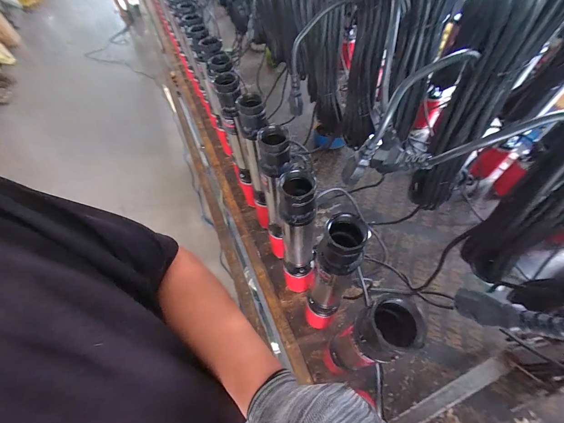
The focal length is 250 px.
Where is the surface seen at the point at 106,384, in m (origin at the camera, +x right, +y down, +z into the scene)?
(-0.130, 0.128, 0.187)

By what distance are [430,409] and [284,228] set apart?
532mm

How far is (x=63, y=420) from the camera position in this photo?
0.525ft

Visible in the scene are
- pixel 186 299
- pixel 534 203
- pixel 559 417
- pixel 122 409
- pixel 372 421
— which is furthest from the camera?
pixel 559 417

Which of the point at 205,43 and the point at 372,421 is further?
the point at 205,43

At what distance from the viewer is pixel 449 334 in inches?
25.00

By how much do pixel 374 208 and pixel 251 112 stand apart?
54.7 cm

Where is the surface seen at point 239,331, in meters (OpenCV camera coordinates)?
(-0.055, 0.153, 0.322)

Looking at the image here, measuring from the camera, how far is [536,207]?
249 mm

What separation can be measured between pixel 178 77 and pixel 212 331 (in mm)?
1576

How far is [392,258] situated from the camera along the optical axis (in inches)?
29.71

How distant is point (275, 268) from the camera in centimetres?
75.6

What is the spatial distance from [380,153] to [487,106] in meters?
0.109

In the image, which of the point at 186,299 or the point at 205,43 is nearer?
the point at 186,299

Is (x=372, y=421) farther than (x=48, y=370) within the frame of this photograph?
Yes

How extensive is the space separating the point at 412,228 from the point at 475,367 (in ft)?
1.247

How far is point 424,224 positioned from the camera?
0.812 metres

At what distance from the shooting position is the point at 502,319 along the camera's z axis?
0.179 meters

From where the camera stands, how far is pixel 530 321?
0.164 m

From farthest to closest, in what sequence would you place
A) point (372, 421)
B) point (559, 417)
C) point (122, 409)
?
1. point (559, 417)
2. point (372, 421)
3. point (122, 409)

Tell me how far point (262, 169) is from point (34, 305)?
37.1 centimetres

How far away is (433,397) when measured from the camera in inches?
22.28

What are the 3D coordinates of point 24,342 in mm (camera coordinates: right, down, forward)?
(-162, 82, 159)
